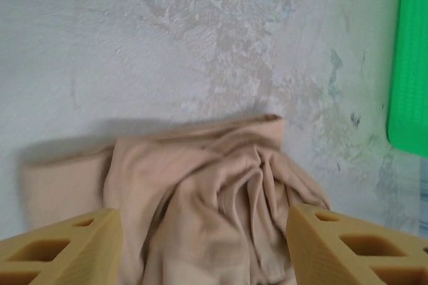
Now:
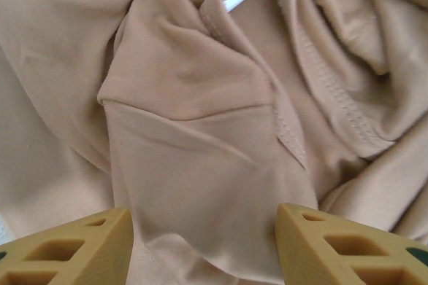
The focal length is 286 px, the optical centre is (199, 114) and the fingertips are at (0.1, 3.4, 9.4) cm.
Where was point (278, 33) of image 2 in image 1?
[244, 208]
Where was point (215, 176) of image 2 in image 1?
out of view
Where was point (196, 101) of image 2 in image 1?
[208, 255]
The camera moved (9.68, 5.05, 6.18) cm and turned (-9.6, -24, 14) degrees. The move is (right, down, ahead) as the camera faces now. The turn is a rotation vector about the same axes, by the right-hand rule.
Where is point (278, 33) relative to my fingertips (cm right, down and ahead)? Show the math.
In image 1: (244, 208)
Lens distortion: small
Corrected for the turn = (244, 208) rotated by (9.6, 24, -14) degrees = (399, 138)
Disparity in x = 399 - 278 = 121 px
Pixels from centre = 399 - 199 = 200 px
Depth = (focal length × move right - pixels from centre × move ahead) / disparity = (286 × 9.68 - 200 × 6.18) / 121 = (2768.48 - 1236) / 121 = 1532.48 / 121 = 12.7 cm
Right of the camera = (x - centre x) × depth / focal length = (278 - 199) × 12.7 / 286 = 3.5 cm
Down from the camera = (y - centre y) × depth / focal length = (33 - 114) × 12.7 / 286 = -3.6 cm
From the fingertips = (right, down, depth) - fingertips = (3.5, -3.6, 12.7) - (0.1, 3.4, 9.4) = (3.4, -7.0, 3.3) cm
Between the fingers? no
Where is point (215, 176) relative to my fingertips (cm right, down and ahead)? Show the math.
In image 1: out of view, so can't triangulate
Depth ≈ 9.7 cm
Right of the camera = (x - centre x) × depth / focal length = (215 - 199) × 9.7 / 286 = 0.5 cm
Down from the camera = (y - centre y) × depth / focal length = (176 - 114) × 9.7 / 286 = 2.1 cm
From the fingertips = (right, down, depth) - fingertips = (0.5, 2.1, 9.7) - (0.1, 3.4, 9.4) = (0.4, -1.3, 0.3) cm
Between the fingers? maybe
